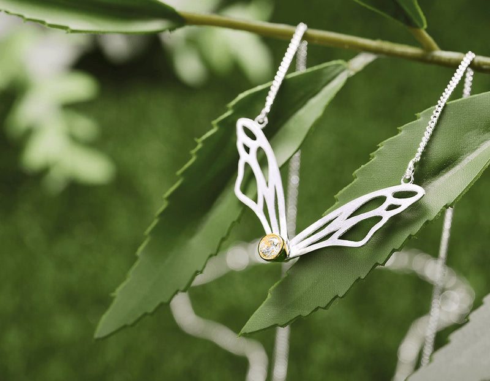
1. What does the butterfly wing pendant @ 323,226 measure across (m)? Leave out the unit.
0.025
2. Say how far the green leaf @ 215,194 is from the gold bezel setting @ 272,247. Report lengths in m. Leave out the unit.
0.016
3. Please report the distance between the lens and the gold bezel setting @ 272,247. Report lengths in m. Leave out the unit.
0.128
